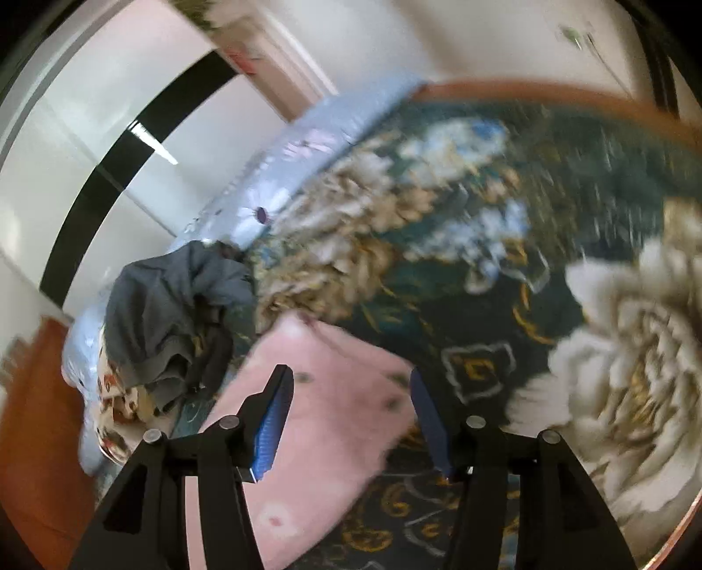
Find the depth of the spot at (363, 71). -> 2.043 meters.
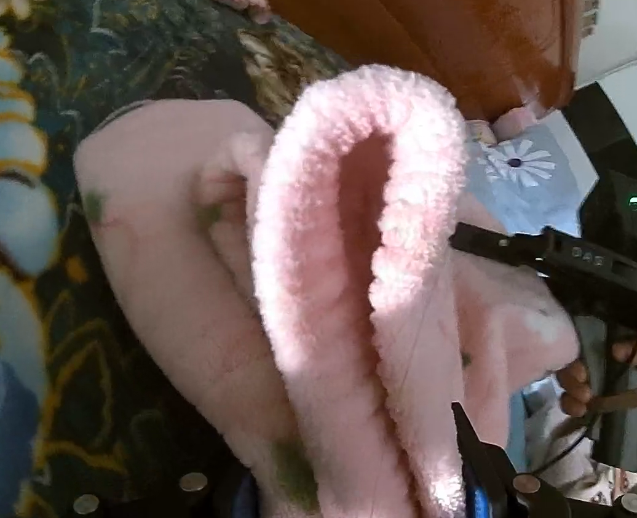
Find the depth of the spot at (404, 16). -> 0.541 meters.
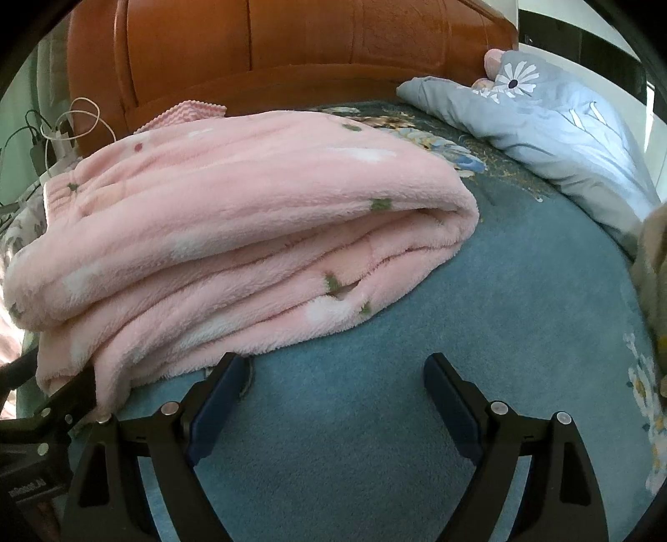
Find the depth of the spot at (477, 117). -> 0.365 meters.
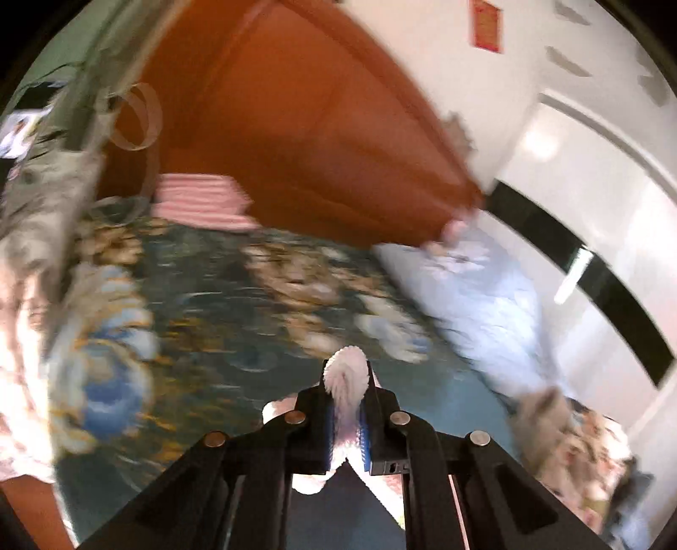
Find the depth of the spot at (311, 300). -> 0.443 meters.
